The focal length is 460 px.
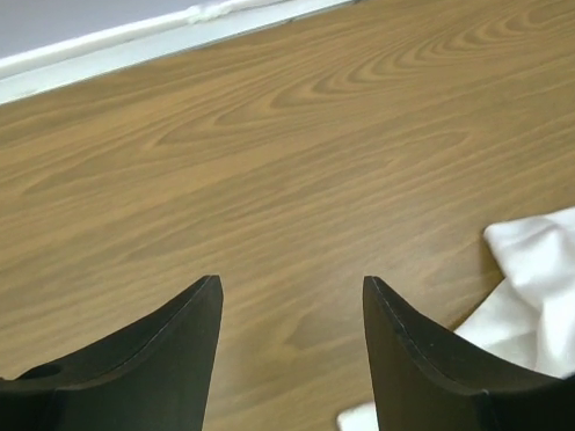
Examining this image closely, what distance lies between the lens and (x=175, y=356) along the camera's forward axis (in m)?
0.098

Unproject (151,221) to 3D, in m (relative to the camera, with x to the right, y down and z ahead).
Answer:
(-0.097, 0.005, 0.330)

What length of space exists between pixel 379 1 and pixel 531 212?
21.4 cm

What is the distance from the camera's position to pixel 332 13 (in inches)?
14.85

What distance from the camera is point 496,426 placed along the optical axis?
47mm

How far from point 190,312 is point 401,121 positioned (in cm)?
28.9

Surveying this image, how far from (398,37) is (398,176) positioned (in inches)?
4.76

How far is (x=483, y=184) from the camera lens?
1.141 feet

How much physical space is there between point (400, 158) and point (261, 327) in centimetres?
16.5

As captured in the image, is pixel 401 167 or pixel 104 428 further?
pixel 401 167

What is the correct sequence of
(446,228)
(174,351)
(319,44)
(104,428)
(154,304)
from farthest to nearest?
(319,44) → (446,228) → (154,304) → (174,351) → (104,428)

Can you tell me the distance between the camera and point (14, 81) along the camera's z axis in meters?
0.351

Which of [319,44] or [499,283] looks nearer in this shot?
[499,283]

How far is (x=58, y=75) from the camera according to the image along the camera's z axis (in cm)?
35.5

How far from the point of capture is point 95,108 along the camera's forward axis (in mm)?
348

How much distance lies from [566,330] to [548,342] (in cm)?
1.3

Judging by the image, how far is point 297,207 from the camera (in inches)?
13.26

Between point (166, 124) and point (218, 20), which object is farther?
point (218, 20)

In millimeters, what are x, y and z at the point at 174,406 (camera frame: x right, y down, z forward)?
(-24, 41, 97)

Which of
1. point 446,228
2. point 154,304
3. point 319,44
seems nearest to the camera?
point 154,304

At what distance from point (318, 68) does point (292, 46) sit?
2.8 cm

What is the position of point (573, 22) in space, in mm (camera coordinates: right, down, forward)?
(250, -169, 386)

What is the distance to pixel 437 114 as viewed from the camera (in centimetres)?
36.0
